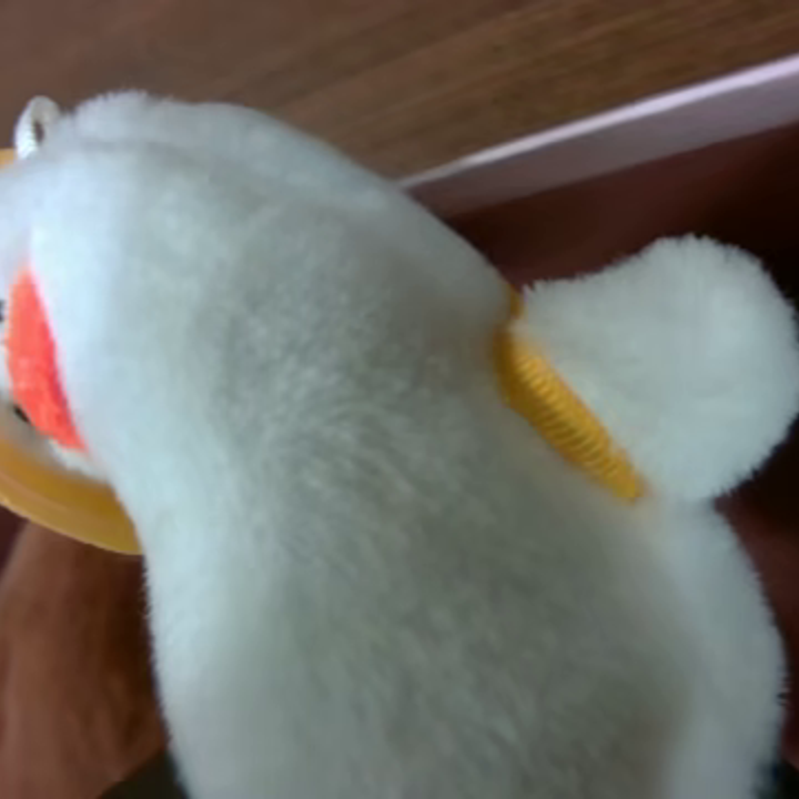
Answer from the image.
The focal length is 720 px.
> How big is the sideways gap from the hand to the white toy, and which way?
Looks like 0.5 centimeters to the left.
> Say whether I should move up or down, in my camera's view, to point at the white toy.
Up, in the camera frame.
